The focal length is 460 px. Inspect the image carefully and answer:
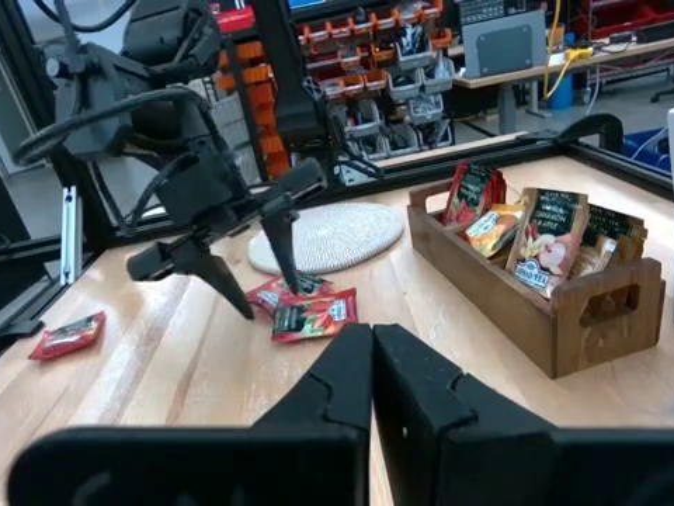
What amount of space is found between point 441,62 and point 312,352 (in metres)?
1.954

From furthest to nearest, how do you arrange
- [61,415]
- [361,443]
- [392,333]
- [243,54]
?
[243,54], [61,415], [392,333], [361,443]

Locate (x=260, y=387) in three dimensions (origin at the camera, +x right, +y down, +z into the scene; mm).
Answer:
(-58, 102, 344)

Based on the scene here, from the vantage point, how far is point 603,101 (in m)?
3.694

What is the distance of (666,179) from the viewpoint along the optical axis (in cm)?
51.3

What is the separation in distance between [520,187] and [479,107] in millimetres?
1858

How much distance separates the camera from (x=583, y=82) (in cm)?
353.8

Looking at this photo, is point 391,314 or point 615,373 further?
point 391,314

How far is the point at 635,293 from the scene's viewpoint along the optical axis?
0.946 feet

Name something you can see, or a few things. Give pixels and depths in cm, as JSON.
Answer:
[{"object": "sachets", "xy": [301, 309], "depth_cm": 42.7}, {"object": "mat", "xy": [330, 231], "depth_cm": 58.9}, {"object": "tray", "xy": [534, 304], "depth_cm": 30.3}]

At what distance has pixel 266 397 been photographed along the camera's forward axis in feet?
1.093

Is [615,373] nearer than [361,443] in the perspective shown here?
No

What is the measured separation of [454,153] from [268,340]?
0.521 m

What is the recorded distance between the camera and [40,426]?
0.343m

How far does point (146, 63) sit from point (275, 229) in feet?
0.555

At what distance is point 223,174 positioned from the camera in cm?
35.2

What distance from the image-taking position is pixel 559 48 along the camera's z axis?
2.199m

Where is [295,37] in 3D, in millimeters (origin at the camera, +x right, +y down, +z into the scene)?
(-56, -289, 612)
